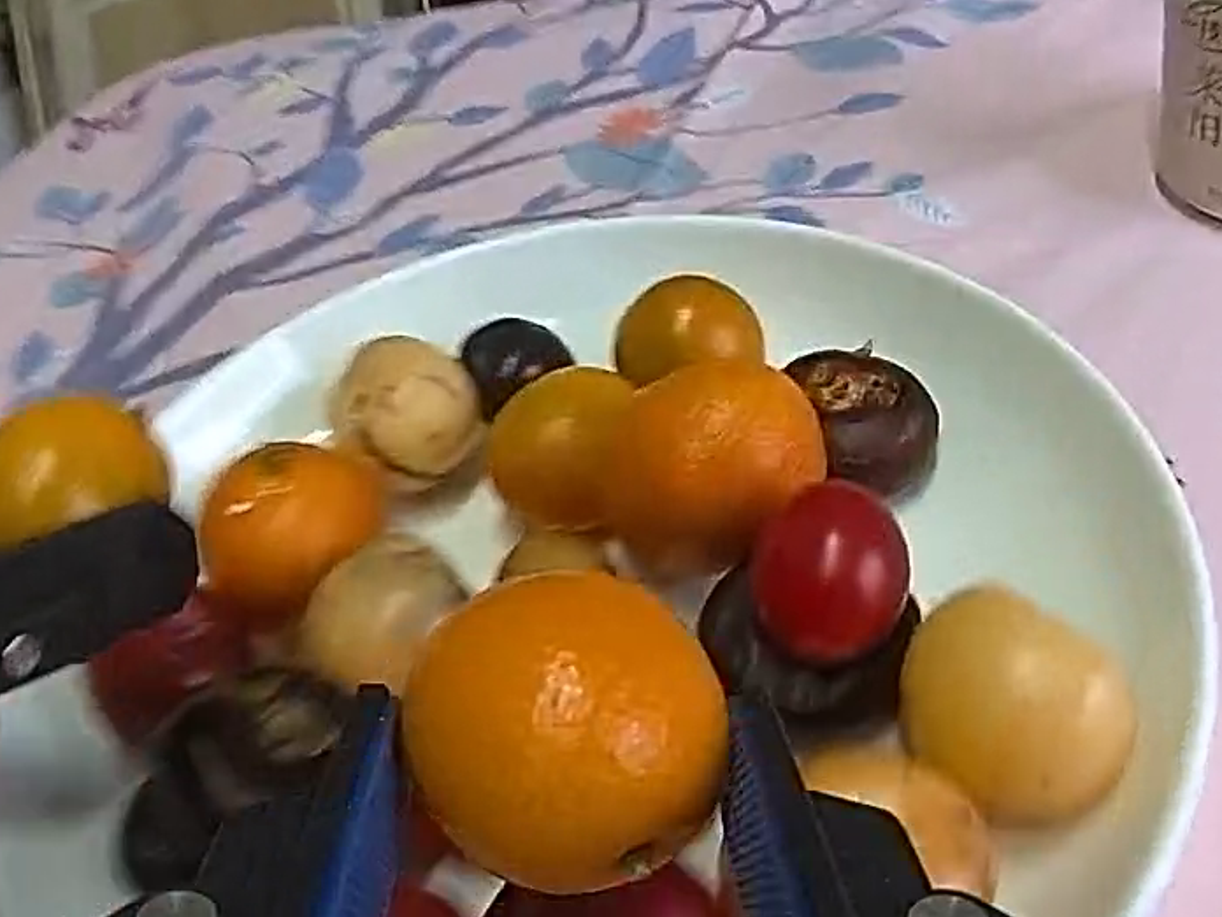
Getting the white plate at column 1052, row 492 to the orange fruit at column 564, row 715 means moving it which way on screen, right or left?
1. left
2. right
1
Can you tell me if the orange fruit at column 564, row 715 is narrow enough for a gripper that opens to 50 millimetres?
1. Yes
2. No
1
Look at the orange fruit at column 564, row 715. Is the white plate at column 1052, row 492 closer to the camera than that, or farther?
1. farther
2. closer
1
